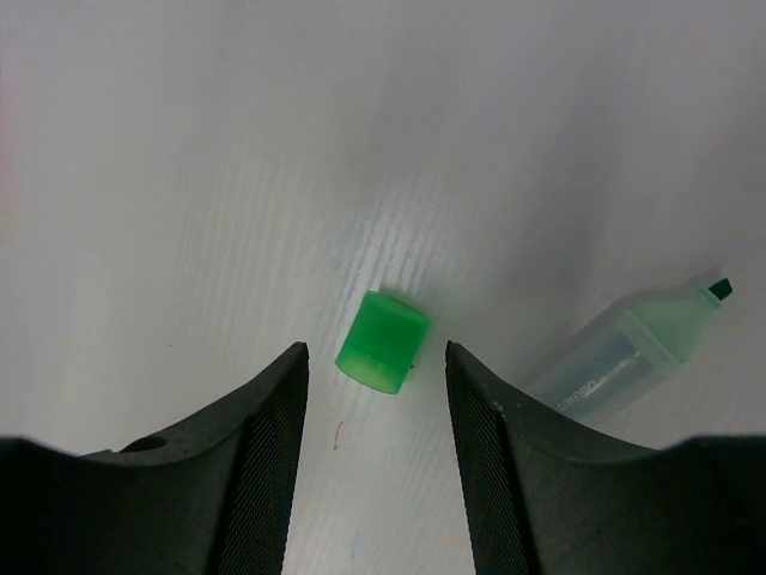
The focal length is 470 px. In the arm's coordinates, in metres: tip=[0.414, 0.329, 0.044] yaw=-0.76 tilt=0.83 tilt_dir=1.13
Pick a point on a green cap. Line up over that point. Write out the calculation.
Green cap: pixel (383, 343)
Spot straight below the gripper: (390, 344)
Error right in the image ≈ -0.003 m
Error up in the image ≈ 0.000 m
Image right, in the arm's axes = (cos(yaw), sin(yaw)) = (cos(-0.76), sin(-0.76)) = (0.725, -0.689)
Image up, in the arm's axes = (-sin(yaw), cos(yaw)) = (0.689, 0.725)
Move = error right × image right + error up × image up = -0.003 × (0.725, -0.689) + 0.000 × (0.689, 0.725) = (-0.002, 0.002) m
Goal = tip + move = (0.414, 0.329) + (-0.002, 0.002) = (0.412, 0.331) m
Distance to move = √((-0.002)² + 0.002²) = 0.003 m
Lined up to begin with (within 0.02 m)? 0.003 < 0.02, so yes
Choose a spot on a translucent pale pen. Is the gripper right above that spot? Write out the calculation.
Translucent pale pen: pixel (622, 359)
Spot straight below the gripper: (390, 344)
Error right in the image ≈ 0.074 m
Error up in the image ≈ -0.001 m
Image right, in the arm's axes = (cos(yaw), sin(yaw)) = (cos(-0.76), sin(-0.76)) = (0.725, -0.689)
Image up, in the arm's axes = (-sin(yaw), cos(yaw)) = (0.689, 0.725)
Move = error right × image right + error up × image up = 0.074 × (0.725, -0.689) + (-0.001) × (0.689, 0.725) = (0.053, -0.052) m
Goal = tip + move = (0.414, 0.329) + (0.053, -0.052) = (0.467, 0.277) m
Distance to move = √(0.053² + (-0.052)²) = 0.074 m
Lined up (within 0.02 m)? 0.074 ≥ 0.02, so no
